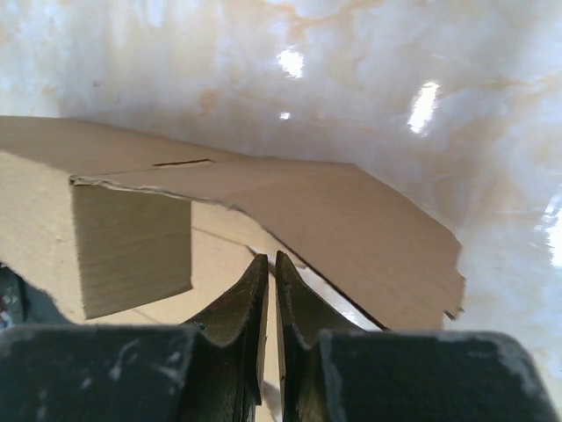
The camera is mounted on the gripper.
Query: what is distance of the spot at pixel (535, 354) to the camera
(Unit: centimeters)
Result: Its depth is about 13.0 cm.
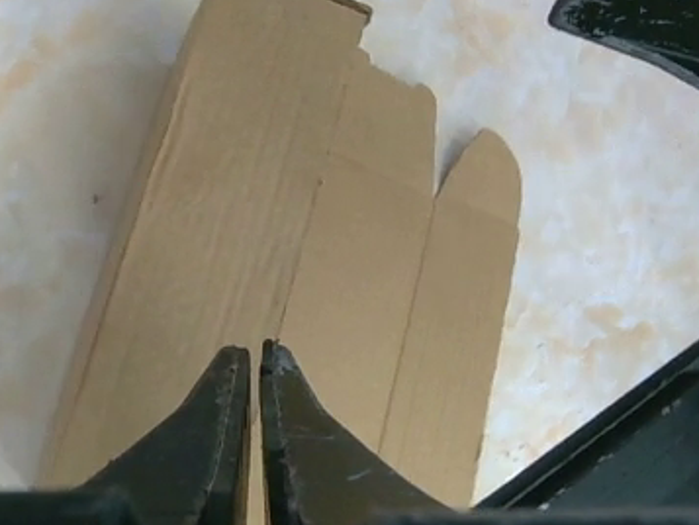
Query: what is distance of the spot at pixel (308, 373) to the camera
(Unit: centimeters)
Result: Its depth is about 32.9 cm.
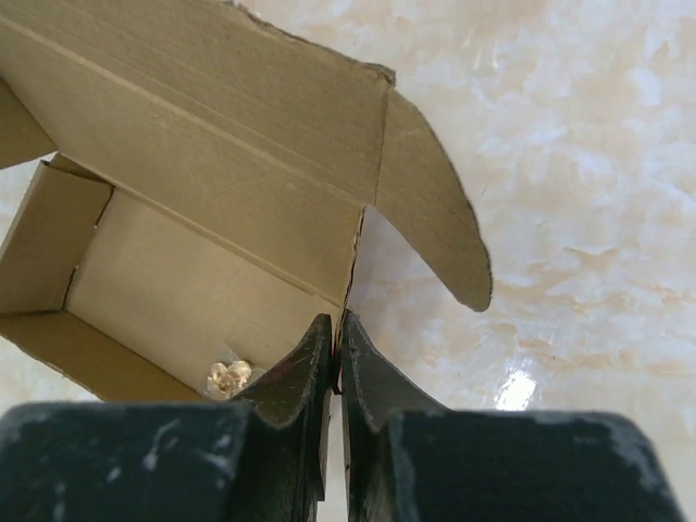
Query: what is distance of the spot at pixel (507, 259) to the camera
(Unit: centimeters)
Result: Its depth is about 24.4 cm.
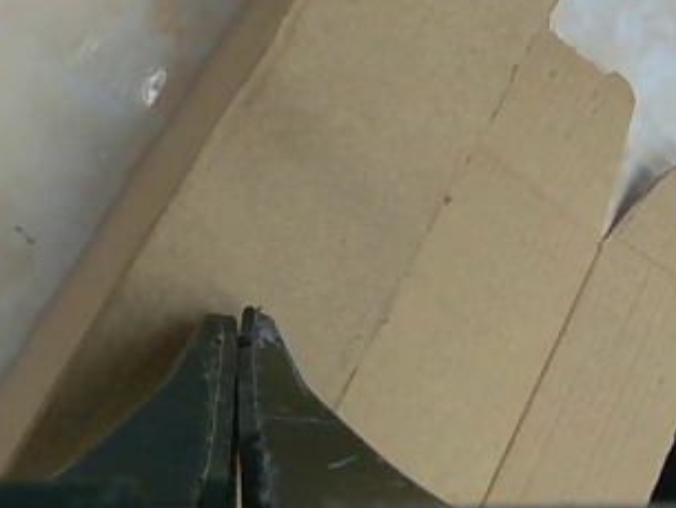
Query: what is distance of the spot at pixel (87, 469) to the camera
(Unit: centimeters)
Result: Its depth is about 8.1 cm.
